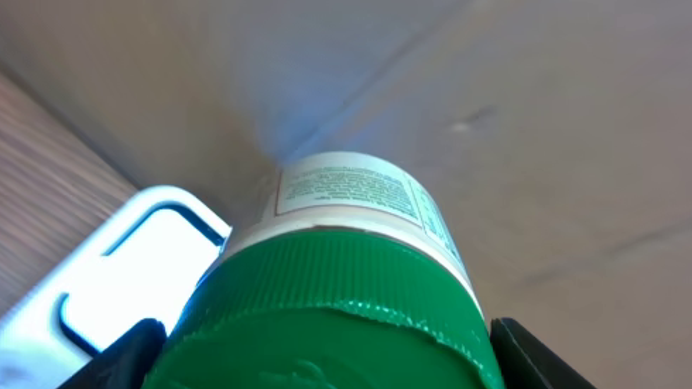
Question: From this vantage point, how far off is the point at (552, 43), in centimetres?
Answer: about 18.3 centimetres

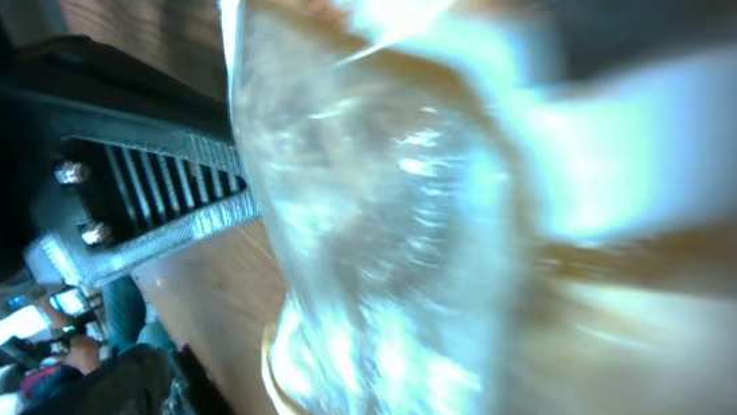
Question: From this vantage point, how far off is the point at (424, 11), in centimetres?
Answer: about 7.9 centimetres

